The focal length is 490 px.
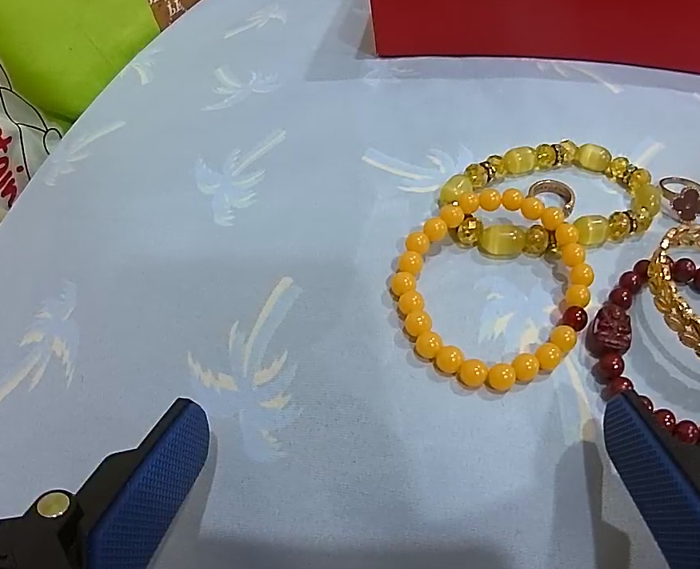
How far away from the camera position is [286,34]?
0.905 ft

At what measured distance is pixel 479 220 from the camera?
0.511ft

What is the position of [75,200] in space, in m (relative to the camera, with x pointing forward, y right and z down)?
(0.200, -0.128, -0.036)

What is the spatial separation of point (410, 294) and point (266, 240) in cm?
5.7

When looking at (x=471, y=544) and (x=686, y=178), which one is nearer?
(x=471, y=544)

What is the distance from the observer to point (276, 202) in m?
0.181

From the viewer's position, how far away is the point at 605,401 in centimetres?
11.8

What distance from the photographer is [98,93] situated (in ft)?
0.929

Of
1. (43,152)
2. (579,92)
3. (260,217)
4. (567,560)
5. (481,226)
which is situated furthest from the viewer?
(43,152)

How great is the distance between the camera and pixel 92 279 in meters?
0.170

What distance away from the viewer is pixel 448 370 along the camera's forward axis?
0.423 feet

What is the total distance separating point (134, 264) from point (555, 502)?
0.158 m

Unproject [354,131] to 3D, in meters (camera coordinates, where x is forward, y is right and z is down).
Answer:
(0.201, 0.001, -0.064)

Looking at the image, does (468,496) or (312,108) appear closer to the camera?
(468,496)

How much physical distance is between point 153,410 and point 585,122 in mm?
200

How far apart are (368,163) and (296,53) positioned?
0.376 feet

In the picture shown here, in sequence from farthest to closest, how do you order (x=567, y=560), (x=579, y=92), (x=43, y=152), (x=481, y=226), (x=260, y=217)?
(x=43, y=152) > (x=579, y=92) > (x=260, y=217) > (x=481, y=226) > (x=567, y=560)

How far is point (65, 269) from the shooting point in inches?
6.90

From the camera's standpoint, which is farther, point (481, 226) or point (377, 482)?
point (481, 226)

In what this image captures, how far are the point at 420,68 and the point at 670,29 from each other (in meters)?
0.136

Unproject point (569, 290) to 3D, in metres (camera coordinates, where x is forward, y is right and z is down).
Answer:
(0.134, 0.064, 0.002)

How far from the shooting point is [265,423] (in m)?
0.129

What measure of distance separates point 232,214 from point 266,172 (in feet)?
0.082
